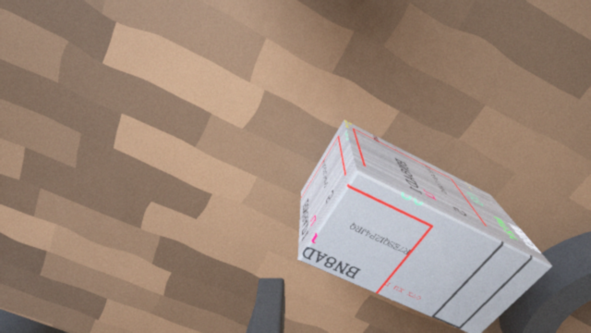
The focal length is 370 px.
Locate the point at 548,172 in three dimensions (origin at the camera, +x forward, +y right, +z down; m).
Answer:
(0.183, 0.126, 0.003)

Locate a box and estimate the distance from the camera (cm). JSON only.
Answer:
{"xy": [413, 233], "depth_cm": 13.5}

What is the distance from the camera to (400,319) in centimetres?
23.0

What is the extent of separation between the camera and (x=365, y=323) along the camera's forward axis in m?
0.23

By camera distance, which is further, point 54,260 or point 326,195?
point 54,260

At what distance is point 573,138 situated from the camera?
17.5 centimetres

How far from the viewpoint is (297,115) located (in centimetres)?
17.5

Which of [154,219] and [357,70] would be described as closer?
[357,70]

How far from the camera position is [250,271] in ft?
0.71

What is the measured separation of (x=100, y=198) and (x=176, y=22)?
10.5 cm

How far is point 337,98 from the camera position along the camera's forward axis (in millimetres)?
171

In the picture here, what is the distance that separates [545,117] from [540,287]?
0.09m

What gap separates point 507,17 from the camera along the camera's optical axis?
153 mm

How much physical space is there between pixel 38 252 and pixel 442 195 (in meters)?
0.23

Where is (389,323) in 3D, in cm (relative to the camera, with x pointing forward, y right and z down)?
(23.2, 5.9, 9.9)

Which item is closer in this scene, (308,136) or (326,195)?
(326,195)

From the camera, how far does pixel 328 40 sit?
0.16 metres

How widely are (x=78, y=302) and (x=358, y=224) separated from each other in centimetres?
20.1
